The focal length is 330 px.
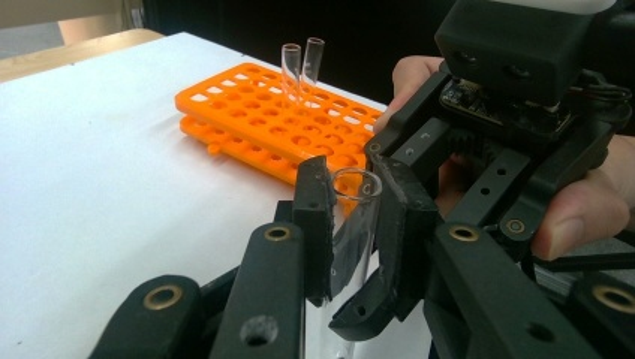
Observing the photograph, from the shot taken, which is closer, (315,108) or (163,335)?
(163,335)

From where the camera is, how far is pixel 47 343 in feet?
0.582

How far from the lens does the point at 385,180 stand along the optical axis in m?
0.093

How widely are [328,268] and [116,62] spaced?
0.481 m

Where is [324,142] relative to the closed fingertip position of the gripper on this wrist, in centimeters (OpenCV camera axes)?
(-0.3, -3.8, 17.4)

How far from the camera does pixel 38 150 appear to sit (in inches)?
11.30

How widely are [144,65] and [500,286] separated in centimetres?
50.4

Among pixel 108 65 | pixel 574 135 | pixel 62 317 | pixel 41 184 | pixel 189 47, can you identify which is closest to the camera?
pixel 574 135

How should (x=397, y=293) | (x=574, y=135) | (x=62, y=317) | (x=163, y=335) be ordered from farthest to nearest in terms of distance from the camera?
1. (x=62, y=317)
2. (x=574, y=135)
3. (x=397, y=293)
4. (x=163, y=335)

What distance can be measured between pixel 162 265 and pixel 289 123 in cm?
16.3

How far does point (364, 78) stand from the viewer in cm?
109.3

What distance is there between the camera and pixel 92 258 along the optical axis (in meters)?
0.219

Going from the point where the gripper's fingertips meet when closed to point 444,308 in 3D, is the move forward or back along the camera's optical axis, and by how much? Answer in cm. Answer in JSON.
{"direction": "back", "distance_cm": 3.8}

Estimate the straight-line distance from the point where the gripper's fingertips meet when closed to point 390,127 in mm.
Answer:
49

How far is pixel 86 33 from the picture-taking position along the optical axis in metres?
1.734

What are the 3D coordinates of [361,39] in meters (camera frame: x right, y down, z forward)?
(0.147, -0.444, 1.033)

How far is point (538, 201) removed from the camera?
0.110 m

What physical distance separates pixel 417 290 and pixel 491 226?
0.048 m

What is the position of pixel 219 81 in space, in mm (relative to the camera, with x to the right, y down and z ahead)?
(-101, -102, 340)

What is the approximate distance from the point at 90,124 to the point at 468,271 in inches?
14.86

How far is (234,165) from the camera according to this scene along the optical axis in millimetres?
317

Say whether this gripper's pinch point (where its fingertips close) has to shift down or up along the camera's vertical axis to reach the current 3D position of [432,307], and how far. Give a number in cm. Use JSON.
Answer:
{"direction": "down", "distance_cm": 2.4}

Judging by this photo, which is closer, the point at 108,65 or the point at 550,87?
the point at 550,87

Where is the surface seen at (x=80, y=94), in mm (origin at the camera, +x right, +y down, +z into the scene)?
(-266, -95, 364)

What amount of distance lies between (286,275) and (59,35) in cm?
251.5

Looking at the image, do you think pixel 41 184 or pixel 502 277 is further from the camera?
pixel 41 184

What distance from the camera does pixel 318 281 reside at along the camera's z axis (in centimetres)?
8.4
